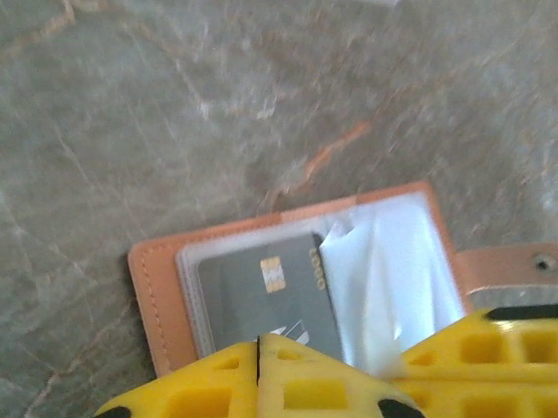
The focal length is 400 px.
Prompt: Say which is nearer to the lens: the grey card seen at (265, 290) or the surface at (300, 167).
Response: The grey card seen at (265, 290).

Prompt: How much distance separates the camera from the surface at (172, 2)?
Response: Approx. 147 mm.

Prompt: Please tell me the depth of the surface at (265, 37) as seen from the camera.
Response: Approx. 171 mm.

